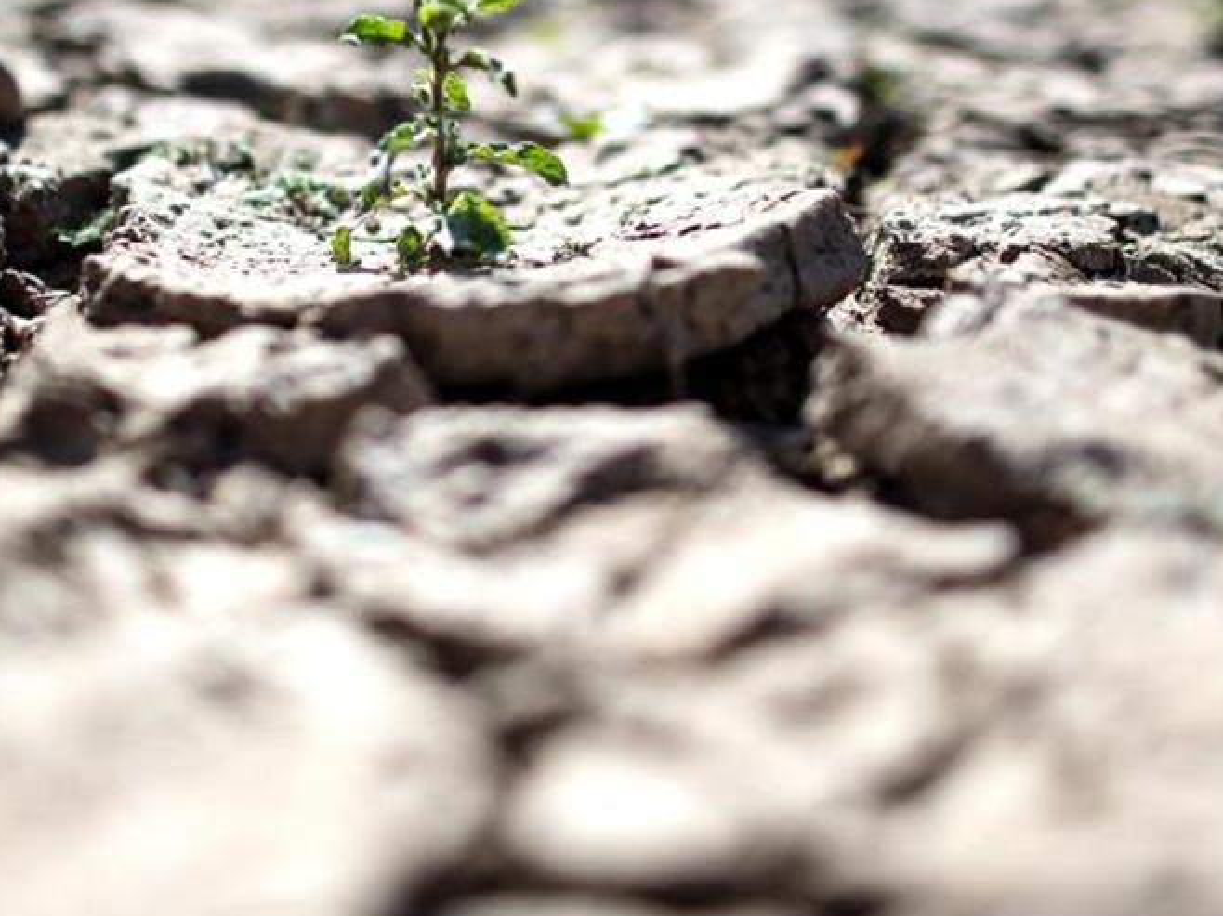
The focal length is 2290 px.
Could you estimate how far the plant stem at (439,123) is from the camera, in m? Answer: Somewhere near 0.423 m.
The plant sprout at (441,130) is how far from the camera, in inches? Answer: Close to 16.6 in.
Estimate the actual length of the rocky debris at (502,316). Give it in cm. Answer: Around 13.2 cm, longest side.
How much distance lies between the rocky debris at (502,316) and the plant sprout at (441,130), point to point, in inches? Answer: approx 2.2 in
